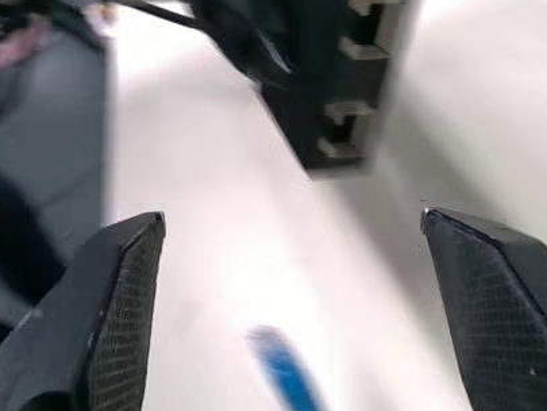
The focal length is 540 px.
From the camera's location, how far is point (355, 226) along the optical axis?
0.243 metres

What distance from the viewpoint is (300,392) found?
7.54 inches

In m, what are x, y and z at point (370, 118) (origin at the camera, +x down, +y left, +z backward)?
(-0.021, -0.024, -0.131)

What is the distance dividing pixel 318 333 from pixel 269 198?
0.080 metres

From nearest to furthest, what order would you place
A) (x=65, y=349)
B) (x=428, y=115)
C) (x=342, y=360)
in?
(x=65, y=349), (x=342, y=360), (x=428, y=115)

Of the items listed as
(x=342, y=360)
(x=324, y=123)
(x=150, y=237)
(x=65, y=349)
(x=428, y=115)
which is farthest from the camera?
(x=428, y=115)

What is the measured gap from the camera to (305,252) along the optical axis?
243 mm

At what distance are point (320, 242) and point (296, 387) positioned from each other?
70 mm

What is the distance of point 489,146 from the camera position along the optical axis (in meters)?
0.246

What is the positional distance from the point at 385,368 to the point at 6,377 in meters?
0.161

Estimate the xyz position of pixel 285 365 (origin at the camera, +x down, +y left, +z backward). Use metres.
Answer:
(0.059, -0.004, -0.201)

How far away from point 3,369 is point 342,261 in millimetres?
184

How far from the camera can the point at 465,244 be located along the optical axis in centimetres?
8.8

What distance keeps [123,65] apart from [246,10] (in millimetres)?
302

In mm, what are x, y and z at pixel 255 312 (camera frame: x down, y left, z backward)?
(45, 8, -229)

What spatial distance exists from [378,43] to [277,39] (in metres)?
0.027

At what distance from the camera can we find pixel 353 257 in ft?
0.766

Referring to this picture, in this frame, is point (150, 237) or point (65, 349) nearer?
point (65, 349)

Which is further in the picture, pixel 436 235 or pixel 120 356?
pixel 436 235

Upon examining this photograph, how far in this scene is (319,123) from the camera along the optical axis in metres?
0.131

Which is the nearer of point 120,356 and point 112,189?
point 120,356

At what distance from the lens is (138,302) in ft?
0.261

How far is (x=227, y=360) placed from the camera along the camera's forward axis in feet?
0.713
